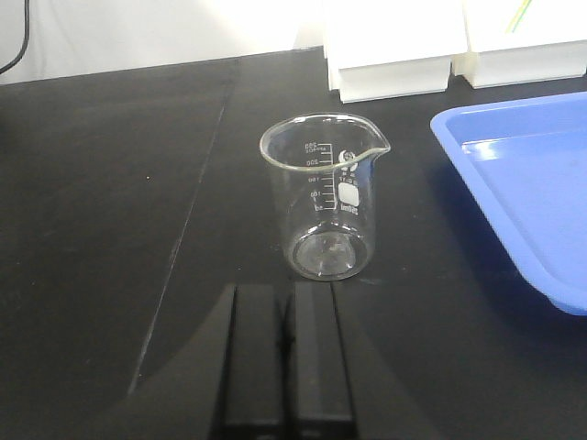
How far does the camera sit from the spot at (121, 157)? 52.6 centimetres.
what is distance of the spot at (49, 132) to the camera 61.9 centimetres.
For this image, is the camera closer to the spot at (230, 225) or not, when compared with the spot at (314, 40)? Yes.
Looking at this photo, is the spot at (269, 125) farther from the camera than the spot at (578, 362)? Yes.
If I drew a straight line from the spot at (49, 132) to the spot at (578, 362), how long would it be? 63.2 centimetres.
